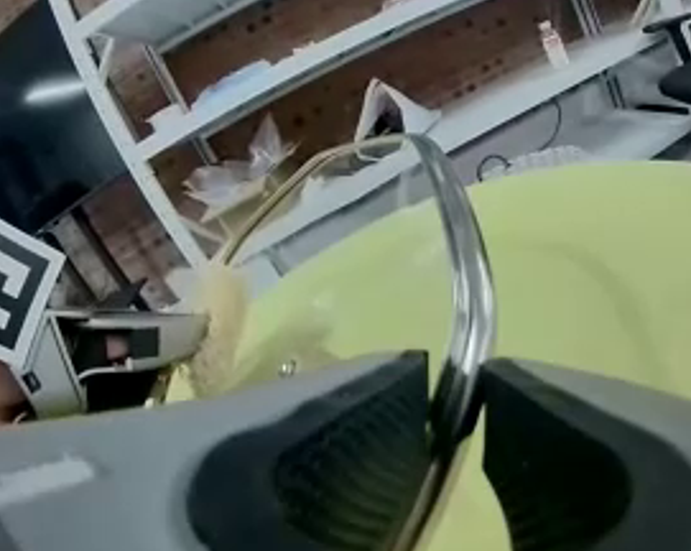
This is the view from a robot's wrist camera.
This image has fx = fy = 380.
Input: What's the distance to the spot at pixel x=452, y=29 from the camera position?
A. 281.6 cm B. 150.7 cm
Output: B
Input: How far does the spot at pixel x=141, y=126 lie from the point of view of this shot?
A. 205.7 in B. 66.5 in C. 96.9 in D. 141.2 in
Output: B
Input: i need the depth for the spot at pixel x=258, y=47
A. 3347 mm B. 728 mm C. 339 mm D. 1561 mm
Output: D
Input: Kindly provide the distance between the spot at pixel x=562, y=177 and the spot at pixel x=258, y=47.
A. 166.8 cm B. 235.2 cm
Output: A
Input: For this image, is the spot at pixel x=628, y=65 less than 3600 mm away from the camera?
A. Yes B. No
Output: A
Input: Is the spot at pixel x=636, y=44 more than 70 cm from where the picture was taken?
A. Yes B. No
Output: A
